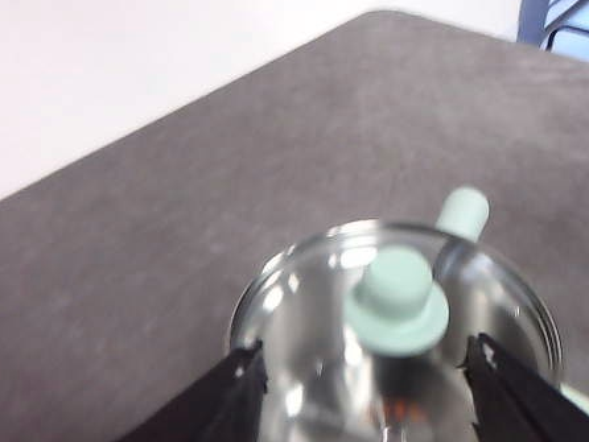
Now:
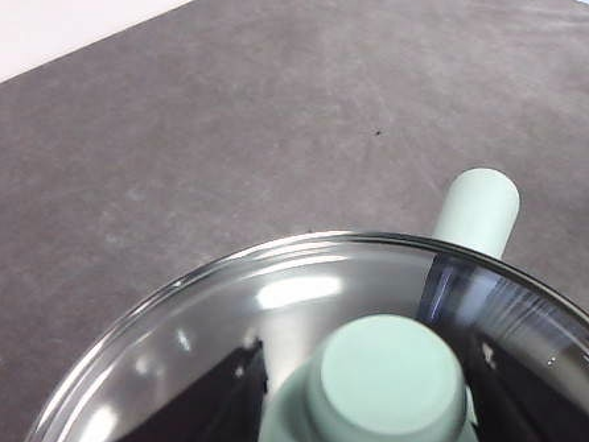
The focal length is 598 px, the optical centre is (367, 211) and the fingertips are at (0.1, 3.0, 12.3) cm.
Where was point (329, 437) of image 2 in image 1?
[374, 294]
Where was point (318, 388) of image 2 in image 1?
[369, 275]
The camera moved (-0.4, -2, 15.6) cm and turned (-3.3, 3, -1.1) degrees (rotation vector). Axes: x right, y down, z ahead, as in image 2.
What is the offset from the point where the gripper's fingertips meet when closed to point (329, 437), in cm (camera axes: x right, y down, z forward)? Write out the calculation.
Match in image 1: (374, 294)
Lens distortion: small
Without the rotation = (374, 294) rotated by (3.3, -3, 1.1) degrees = (341, 259)
Parallax in y = 259 − 437 = -178 px
Pixels from centre = 259 − 211 = 48 px
Depth = (focal length × move down − pixels from centre × move ahead) ÷ parallax = (598 × (-2) − 48 × 15.6) ÷ (-178) = (-1196 − 748.8) ÷ (-178) = -1944.8 ÷ (-178) = 10.9 cm
Right of the camera = (x − centre x) × depth ÷ focal length = (329 − 367) × 10.9 ÷ 598 = -0.7 cm
Down from the camera = (y − centre y) × depth ÷ focal length = (437 − 211) × 10.9 ÷ 598 = 4.1 cm
From the fingertips = (right, down, depth) − fingertips = (-0.7, 4.1, 10.9) − (0.1, 3.0, 12.3) = (-0.8, 1.1, -1.4) cm
Between the fingers? yes
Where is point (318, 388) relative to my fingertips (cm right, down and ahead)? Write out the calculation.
Match in image 1: (369, 275)
Lens distortion: small
Without the rotation = (369, 275) rotated by (3.3, -3, 1.1) degrees = (337, 240)
Parallax in y = 240 − 388 = -148 px
Pixels from centre = 240 − 211 = 29 px
Depth = (focal length × move down − pixels from centre × move ahead) ÷ parallax = (598 × (-2) − 29 × 15.6) ÷ (-148) = (-1196 − 452.4) ÷ (-148) = -1648.4 ÷ (-148) = 11.1 cm
Right of the camera = (x − centre x) × depth ÷ focal length = (318 − 367) × 11.1 ÷ 598 = -0.9 cm
Down from the camera = (y − centre y) × depth ÷ focal length = (388 − 211) × 11.1 ÷ 598 = 3.3 cm
From the fingertips = (right, down, depth) − fingertips = (-0.9, 3.3, 11.1) − (0.1, 3.0, 12.3) = (-1.0, 0.3, -1.2) cm
Between the fingers? yes
